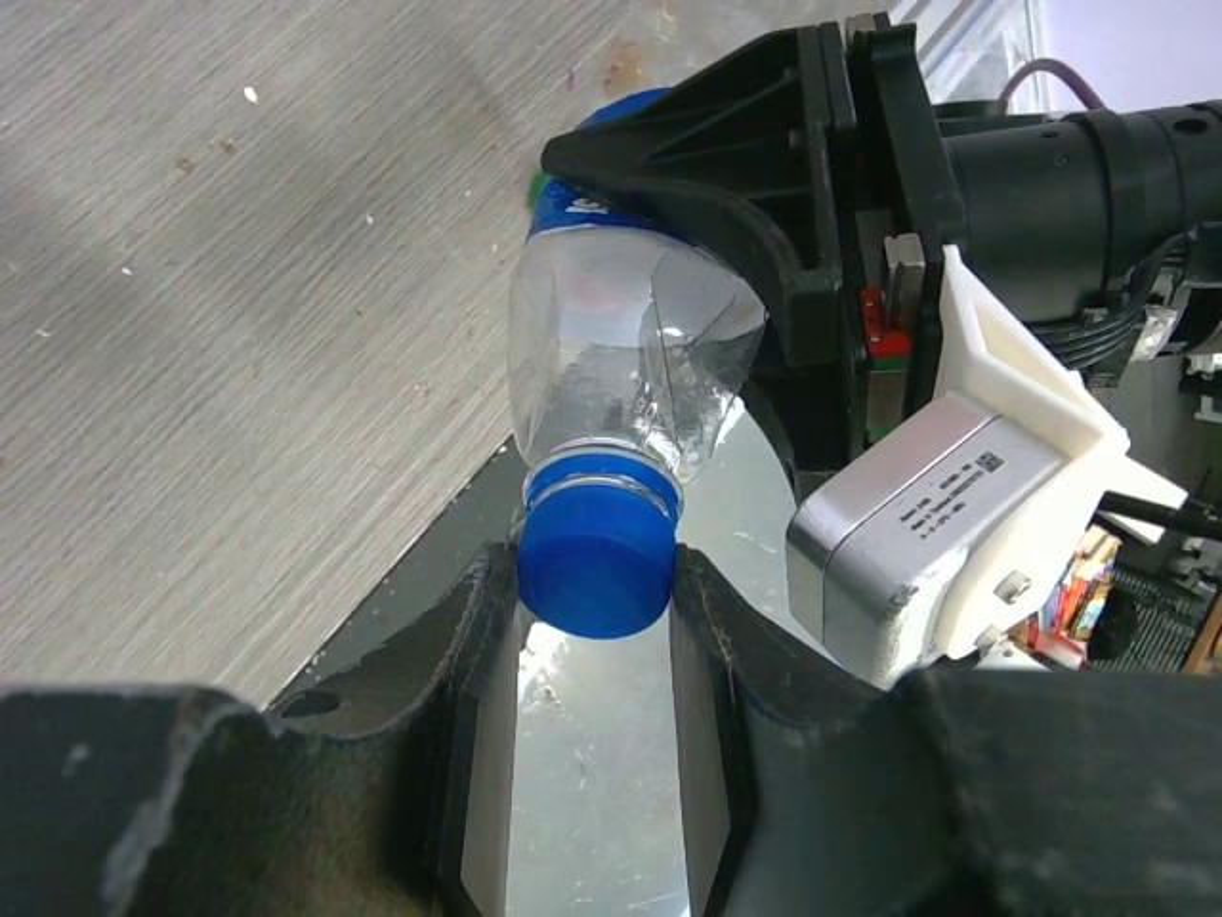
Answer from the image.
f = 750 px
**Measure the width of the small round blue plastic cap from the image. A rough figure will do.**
around 3 cm

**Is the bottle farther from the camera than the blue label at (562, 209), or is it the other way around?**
the blue label

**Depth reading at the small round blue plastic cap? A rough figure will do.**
around 13 cm

